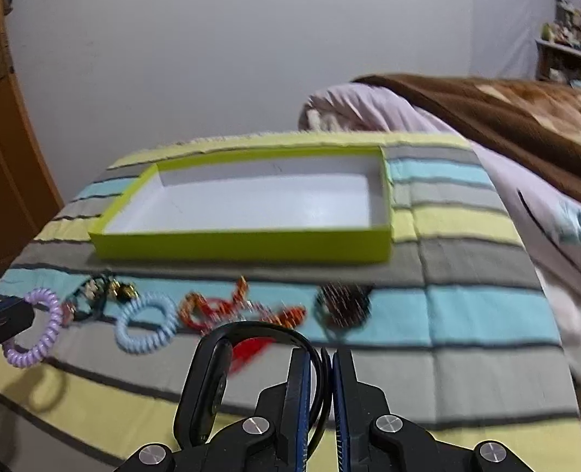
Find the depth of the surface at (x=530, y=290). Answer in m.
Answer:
Roughly 0.202 metres from the viewpoint.
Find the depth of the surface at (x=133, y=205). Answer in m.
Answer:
Roughly 0.362 metres from the viewpoint.
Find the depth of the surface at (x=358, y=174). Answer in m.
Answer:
Roughly 0.364 metres from the viewpoint.
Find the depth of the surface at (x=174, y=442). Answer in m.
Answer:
Roughly 0.156 metres from the viewpoint.
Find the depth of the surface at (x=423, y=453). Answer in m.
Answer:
Roughly 0.055 metres from the viewpoint.
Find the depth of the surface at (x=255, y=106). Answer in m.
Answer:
Roughly 1.353 metres from the viewpoint.
